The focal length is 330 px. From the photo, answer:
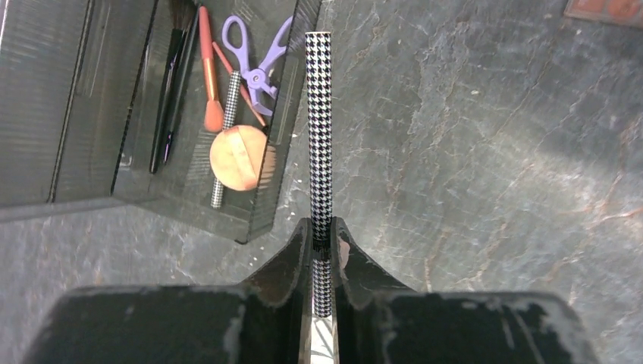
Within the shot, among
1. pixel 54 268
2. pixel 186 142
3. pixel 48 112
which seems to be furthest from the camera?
pixel 54 268

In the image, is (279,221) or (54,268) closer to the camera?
(279,221)

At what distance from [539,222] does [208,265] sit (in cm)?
30.3

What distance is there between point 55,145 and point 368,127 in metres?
0.24

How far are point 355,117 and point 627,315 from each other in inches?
9.96

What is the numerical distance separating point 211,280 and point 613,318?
343 mm

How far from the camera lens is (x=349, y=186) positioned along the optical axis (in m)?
0.29

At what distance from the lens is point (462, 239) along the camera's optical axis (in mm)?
267

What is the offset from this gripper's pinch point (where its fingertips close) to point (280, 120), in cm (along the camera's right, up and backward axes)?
(-3.7, 7.1, -12.8)

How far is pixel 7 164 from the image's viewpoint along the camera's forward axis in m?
0.21

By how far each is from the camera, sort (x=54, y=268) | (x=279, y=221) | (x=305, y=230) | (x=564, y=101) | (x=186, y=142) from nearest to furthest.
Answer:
(x=305, y=230) → (x=564, y=101) → (x=279, y=221) → (x=186, y=142) → (x=54, y=268)

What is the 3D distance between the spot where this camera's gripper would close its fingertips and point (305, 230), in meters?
0.03

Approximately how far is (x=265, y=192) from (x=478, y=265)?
0.19m

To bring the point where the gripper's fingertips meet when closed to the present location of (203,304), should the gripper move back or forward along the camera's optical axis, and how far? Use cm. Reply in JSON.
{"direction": "back", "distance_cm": 11.6}

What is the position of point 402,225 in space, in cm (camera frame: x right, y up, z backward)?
(6.4, -3.6, -27.9)

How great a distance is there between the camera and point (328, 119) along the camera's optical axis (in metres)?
0.12

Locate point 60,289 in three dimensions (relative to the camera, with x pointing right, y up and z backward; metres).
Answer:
(-0.326, -0.130, -0.396)

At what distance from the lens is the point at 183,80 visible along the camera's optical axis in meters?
0.32

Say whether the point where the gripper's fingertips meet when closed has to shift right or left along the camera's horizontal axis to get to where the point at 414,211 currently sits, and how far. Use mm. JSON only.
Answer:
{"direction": "right", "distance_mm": 76}

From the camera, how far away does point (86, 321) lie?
0.03m

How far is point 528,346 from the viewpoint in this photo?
30 millimetres

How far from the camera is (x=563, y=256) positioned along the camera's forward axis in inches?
9.73

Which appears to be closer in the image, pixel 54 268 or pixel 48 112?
pixel 48 112

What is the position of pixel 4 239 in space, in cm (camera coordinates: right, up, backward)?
(-41.6, -7.3, -41.9)

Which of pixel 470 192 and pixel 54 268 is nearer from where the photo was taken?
pixel 470 192

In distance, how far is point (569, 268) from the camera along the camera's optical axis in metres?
0.25

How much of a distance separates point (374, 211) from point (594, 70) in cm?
19.3
